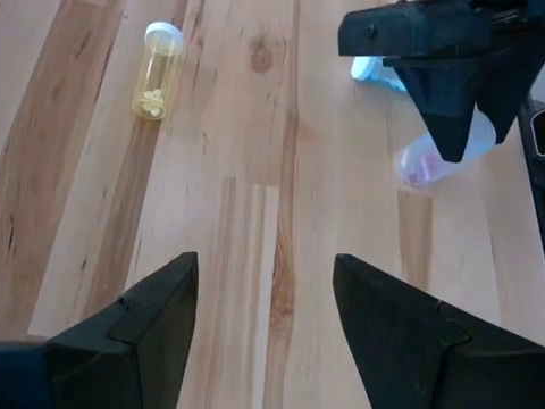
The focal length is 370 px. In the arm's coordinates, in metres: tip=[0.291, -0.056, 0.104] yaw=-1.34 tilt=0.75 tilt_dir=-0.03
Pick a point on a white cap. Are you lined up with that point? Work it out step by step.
White cap: at (160, 28)
Spot straight below the gripper: (210, 311)
Offset right in the image: about -0.044 m
Offset up in the image: about 0.178 m
Image right, in the arm's axes = (cos(yaw), sin(yaw)) = (cos(-1.34), sin(-1.34)) = (0.229, -0.973)
Image up, in the arm's axes = (-sin(yaw), cos(yaw)) = (0.973, 0.229)
Move = offset right * image right + offset up * image up = -0.044 * (0.229, -0.973) + 0.178 * (0.973, 0.229) = (0.163, 0.084) m
Goal = tip + move = (0.291, -0.056) + (0.163, 0.084) = (0.454, 0.028) m
Distance to move = sqrt(0.163^2 + 0.084^2) = 0.183 m
Lined up (within 0.02 m)? 0.183 >= 0.02, so no
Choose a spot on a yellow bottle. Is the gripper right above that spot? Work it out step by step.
Yellow bottle: at (152, 100)
Spot straight below the gripper: (210, 311)
Offset right in the image: about -0.044 m
Offset up in the image: about 0.136 m
Image right, in the arm's axes = (cos(yaw), sin(yaw)) = (cos(-1.34), sin(-1.34)) = (0.229, -0.973)
Image up, in the arm's axes = (-sin(yaw), cos(yaw)) = (0.973, 0.229)
Move = offset right * image right + offset up * image up = -0.044 * (0.229, -0.973) + 0.136 * (0.973, 0.229) = (0.122, 0.074) m
Goal = tip + move = (0.291, -0.056) + (0.122, 0.074) = (0.413, 0.018) m
Distance to move = sqrt(0.122^2 + 0.074^2) = 0.143 m
Lined up (within 0.02 m)? 0.143 >= 0.02, so no
